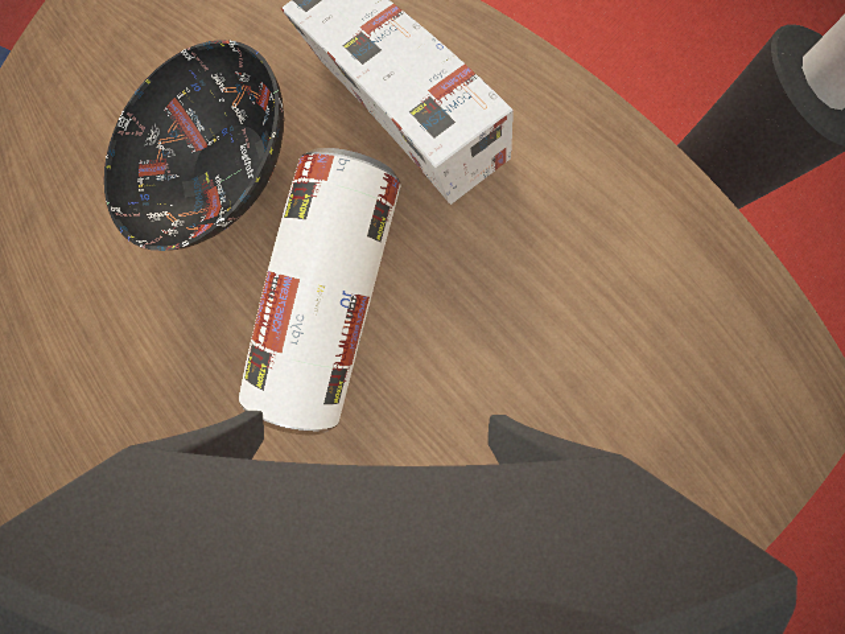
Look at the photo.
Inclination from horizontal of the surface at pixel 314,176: 12 deg
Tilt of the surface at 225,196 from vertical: 90 deg
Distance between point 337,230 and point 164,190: 14 cm
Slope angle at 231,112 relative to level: 44 deg
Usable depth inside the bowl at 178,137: 5 cm
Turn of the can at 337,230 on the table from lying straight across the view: 75 deg
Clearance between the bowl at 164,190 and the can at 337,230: 1 cm
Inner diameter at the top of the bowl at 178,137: 12 cm
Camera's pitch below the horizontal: 80 deg
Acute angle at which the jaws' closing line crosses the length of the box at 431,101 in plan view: 52 deg
